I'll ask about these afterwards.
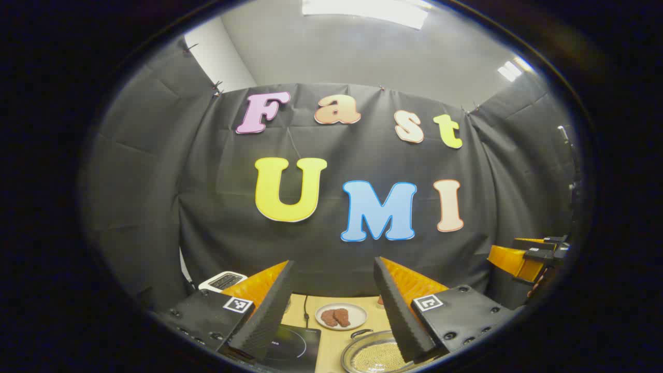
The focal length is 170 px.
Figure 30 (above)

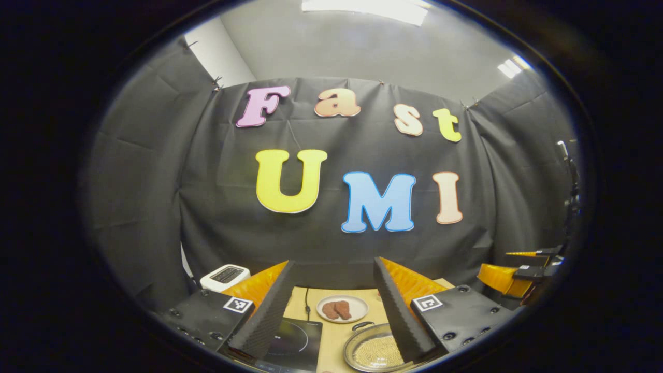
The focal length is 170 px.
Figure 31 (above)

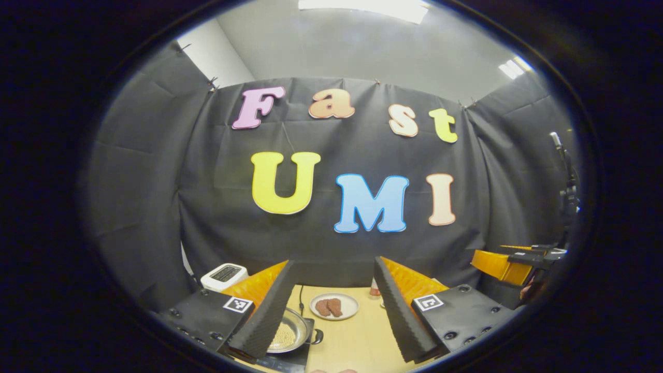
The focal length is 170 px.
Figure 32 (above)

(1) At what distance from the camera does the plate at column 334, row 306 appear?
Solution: About 20.6 inches.
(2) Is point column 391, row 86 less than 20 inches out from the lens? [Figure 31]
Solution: nope
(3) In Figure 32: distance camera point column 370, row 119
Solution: It's 30.4 inches away.
